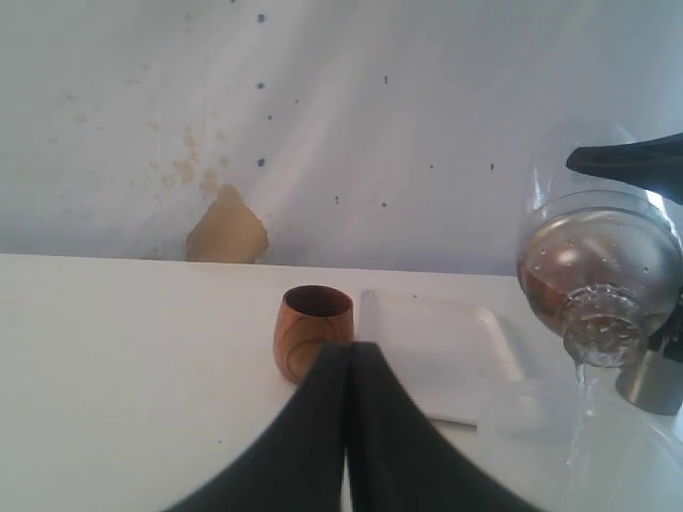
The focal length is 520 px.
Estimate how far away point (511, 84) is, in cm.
61.2
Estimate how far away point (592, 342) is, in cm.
22.9
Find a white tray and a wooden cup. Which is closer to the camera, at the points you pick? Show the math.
White tray: pixel (446, 349), depth ≈ 49.4 cm
Wooden cup: pixel (300, 336), depth ≈ 39.6 cm
Depths: 39.6 < 49.4
Closer: wooden cup
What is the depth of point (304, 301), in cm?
44.3
